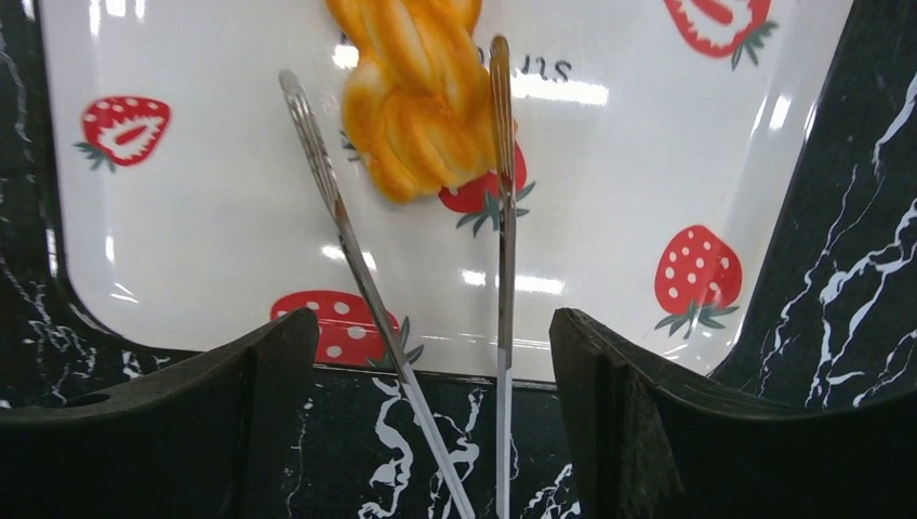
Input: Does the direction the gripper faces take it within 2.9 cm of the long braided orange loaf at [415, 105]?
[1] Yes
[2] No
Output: 1
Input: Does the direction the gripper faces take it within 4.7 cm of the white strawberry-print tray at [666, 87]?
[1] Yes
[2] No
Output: 2
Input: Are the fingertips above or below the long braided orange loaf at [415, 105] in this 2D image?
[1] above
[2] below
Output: 2
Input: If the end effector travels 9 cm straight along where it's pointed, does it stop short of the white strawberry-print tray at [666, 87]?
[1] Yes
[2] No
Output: 1
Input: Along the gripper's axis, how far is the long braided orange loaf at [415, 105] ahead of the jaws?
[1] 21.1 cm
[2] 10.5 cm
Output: 2
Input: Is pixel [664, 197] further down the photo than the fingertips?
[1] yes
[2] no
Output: 2
